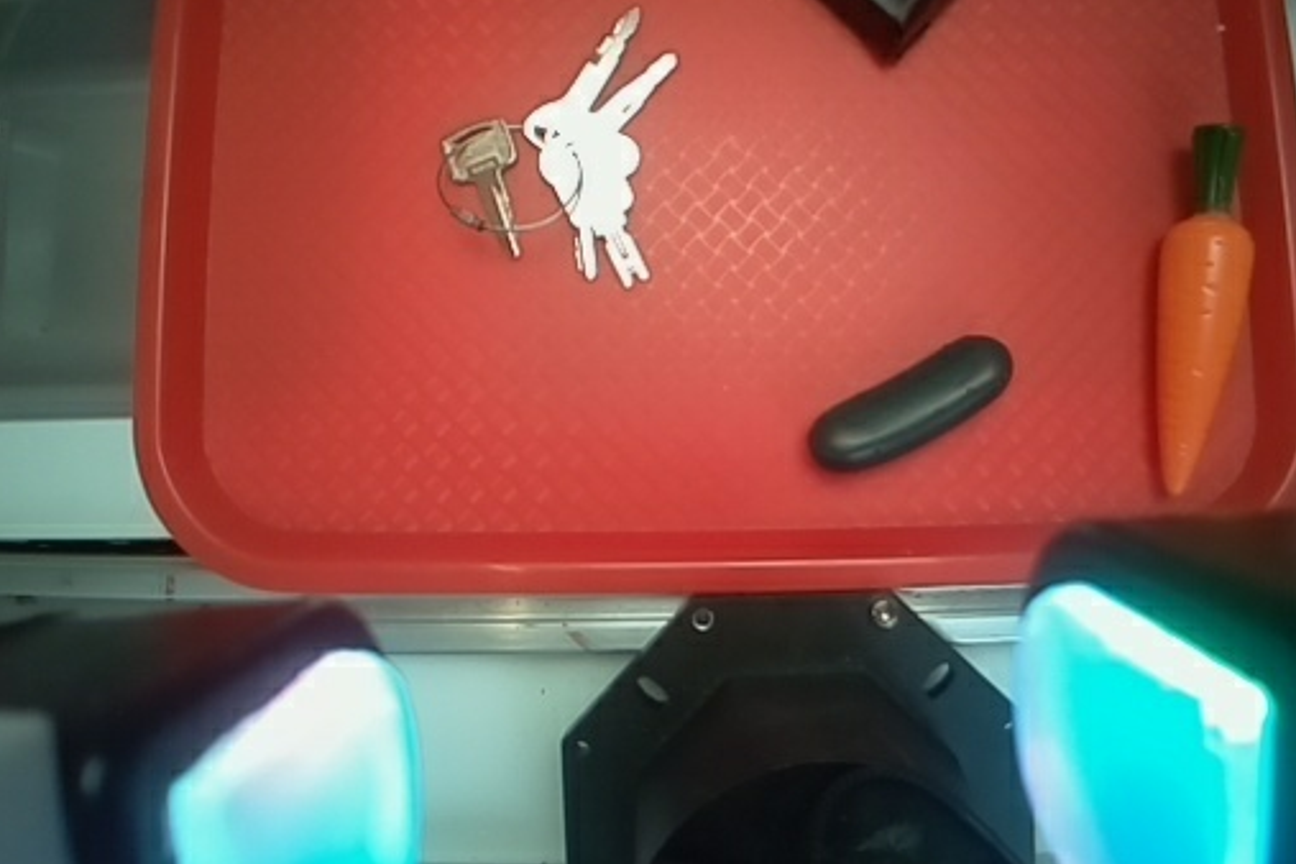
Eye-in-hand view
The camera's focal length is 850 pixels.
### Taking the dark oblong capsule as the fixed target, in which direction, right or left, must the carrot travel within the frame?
left

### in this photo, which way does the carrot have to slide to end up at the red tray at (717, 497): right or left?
left

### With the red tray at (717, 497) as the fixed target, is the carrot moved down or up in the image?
down

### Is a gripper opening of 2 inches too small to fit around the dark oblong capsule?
no

